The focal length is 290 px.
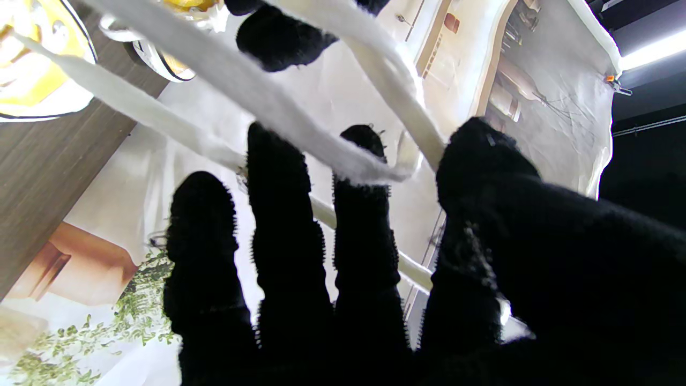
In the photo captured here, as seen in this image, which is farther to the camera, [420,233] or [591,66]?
[591,66]

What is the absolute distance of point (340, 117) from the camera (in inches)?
21.85

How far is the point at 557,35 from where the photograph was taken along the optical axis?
895 millimetres

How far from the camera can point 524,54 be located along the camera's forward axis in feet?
2.717

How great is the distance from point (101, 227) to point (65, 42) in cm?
31.1

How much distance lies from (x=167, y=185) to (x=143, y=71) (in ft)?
0.505

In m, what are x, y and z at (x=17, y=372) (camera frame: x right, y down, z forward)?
(-0.377, 0.204, 0.331)

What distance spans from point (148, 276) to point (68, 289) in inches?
3.35

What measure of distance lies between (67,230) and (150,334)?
0.173 meters

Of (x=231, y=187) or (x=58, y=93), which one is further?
(x=231, y=187)

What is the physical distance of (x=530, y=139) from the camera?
81.1 cm

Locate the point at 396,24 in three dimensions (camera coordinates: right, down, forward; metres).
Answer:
(0.119, -0.367, 0.618)

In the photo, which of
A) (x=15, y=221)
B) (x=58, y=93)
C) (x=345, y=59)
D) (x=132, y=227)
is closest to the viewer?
(x=58, y=93)

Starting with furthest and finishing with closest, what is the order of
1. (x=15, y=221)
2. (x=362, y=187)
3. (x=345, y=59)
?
(x=345, y=59) → (x=15, y=221) → (x=362, y=187)

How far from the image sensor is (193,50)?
0.078 metres

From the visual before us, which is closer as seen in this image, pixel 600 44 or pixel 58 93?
pixel 58 93

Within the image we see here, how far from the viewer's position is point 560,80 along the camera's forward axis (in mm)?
887

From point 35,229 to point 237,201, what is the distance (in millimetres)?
232

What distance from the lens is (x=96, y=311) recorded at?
372mm

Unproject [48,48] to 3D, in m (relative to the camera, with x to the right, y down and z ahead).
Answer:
(-0.144, -0.074, 0.141)

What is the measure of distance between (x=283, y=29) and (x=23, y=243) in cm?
38.4

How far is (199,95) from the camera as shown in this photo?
0.449m

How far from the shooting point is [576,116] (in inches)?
35.54
